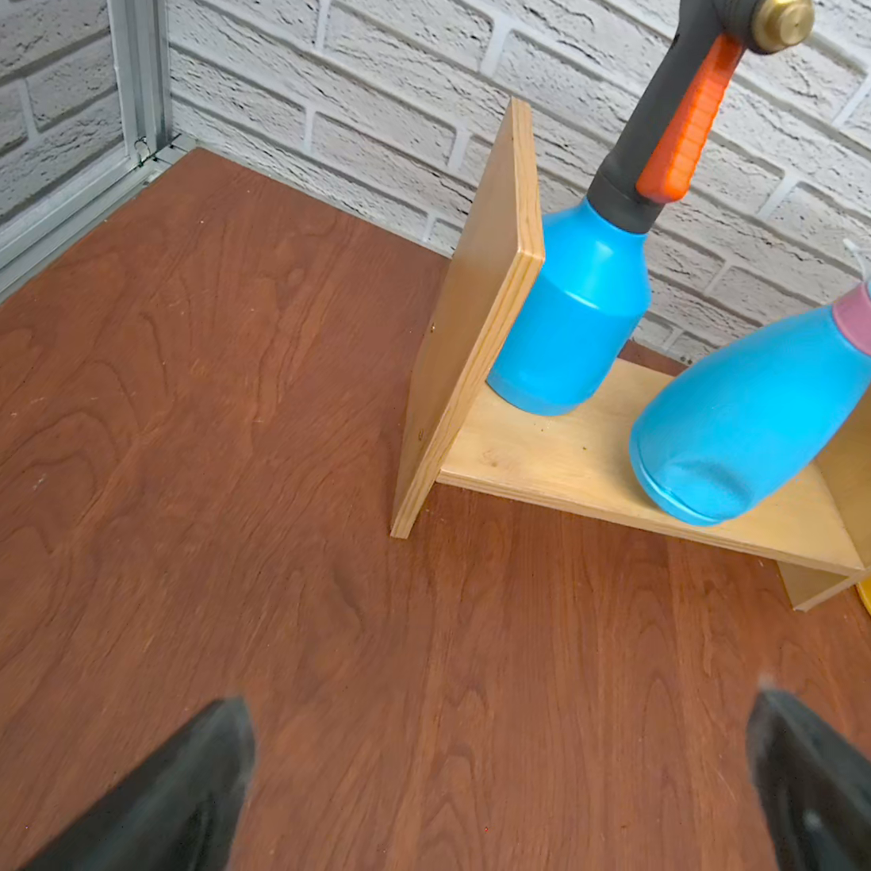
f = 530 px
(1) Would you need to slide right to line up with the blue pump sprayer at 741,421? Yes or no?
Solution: yes
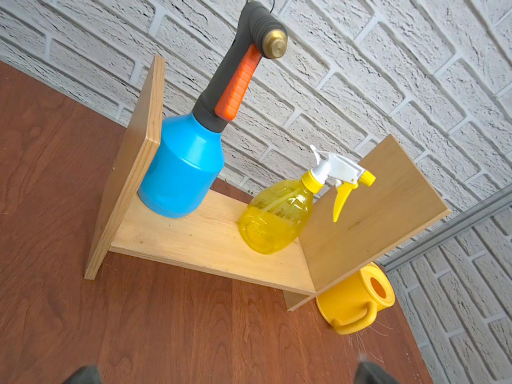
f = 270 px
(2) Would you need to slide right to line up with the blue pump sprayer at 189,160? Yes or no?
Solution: no
